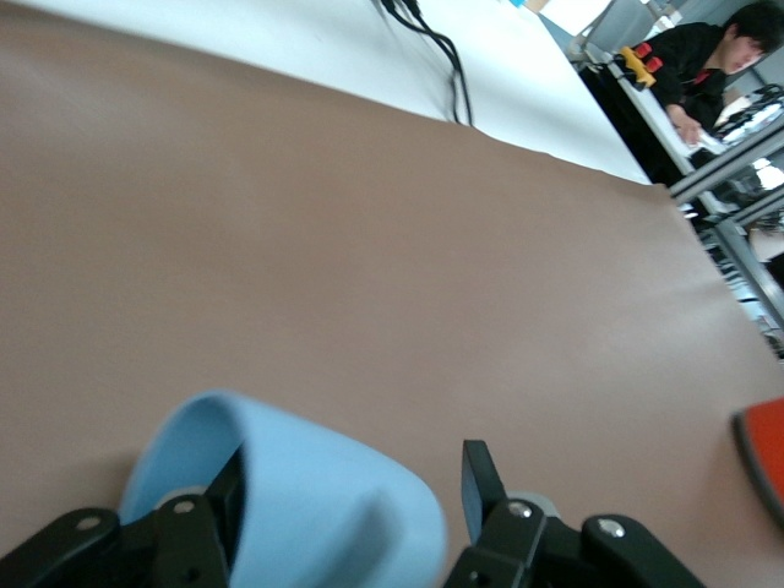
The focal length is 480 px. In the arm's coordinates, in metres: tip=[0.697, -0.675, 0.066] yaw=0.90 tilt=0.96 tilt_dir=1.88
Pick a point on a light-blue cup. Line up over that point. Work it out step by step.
Light-blue cup: at (338, 515)
Spot straight below the gripper: (362, 480)
Offset right in the picture ~ -0.010 m
Offset up in the picture ~ -0.013 m
Picture right, in the arm's axes = (cos(yaw), sin(yaw)) = (cos(0.90), sin(0.90)) = (0.622, 0.783)
Picture up, in the arm's axes = (-sin(yaw), cos(yaw)) = (-0.783, 0.622)
Move = offset right * picture right + offset up * picture up = -0.010 * (0.622, 0.783) + (-0.013) * (-0.783, 0.622) = (0.004, -0.016) m
Goal = tip + move = (0.697, -0.675) + (0.004, -0.016) = (0.701, -0.691) m
Distance to move = sqrt(0.004**2 + (-0.016)**2) = 0.016 m
Lined up before the move (within 0.02 m)? 0.016 < 0.02, so yes
